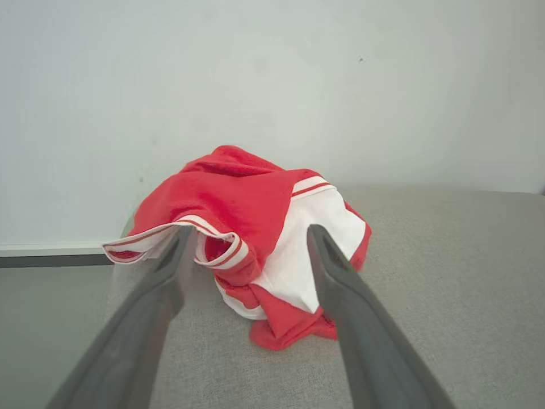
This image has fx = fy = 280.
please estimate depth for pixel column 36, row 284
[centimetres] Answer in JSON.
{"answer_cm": 56.2}

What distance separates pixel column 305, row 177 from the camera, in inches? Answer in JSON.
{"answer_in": 10.2}

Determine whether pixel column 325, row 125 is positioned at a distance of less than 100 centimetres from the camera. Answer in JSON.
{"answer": true}

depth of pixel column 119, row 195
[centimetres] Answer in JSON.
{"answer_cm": 57.4}

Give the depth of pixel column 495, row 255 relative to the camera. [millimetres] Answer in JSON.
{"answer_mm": 399}

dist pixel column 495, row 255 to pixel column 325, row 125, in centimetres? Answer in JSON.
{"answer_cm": 37.0}

